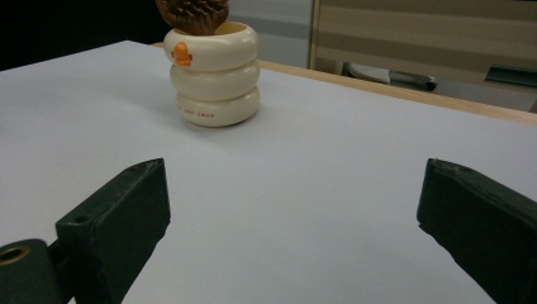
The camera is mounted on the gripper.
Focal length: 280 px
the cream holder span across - 9.6 cm
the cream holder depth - 27.3 cm
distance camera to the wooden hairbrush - 27.7 cm
